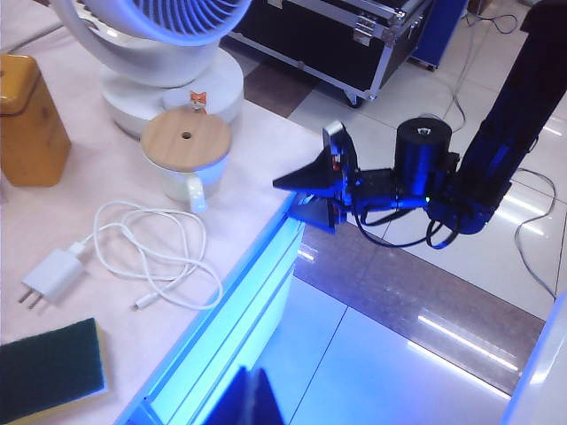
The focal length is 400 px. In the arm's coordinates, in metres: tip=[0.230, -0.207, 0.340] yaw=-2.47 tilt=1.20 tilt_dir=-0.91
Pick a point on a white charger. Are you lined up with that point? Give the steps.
White charger: pixel (47, 277)
Where the gripper would land if lowered vertically: below the image
Error right in the image: about -0.228 m
Error up in the image: about 0.180 m
Image right, in the arm's axes = (cos(yaw), sin(yaw)) = (cos(-2.47), sin(-2.47)) = (-0.783, -0.622)
Image up, in the arm's axes = (-sin(yaw), cos(yaw)) = (0.622, -0.783)
Move = error right * image right + error up * image up = -0.228 * (-0.783, -0.622) + 0.180 * (0.622, -0.783) = (0.290, 0.001) m
Target = tip + move = (0.230, -0.207) + (0.290, 0.001) = (0.520, -0.206) m
Distance to move = sqrt(0.290^2 + 0.001^2) = 0.290 m
Lined up (within 0.02 m)? 0.290 >= 0.02, so no
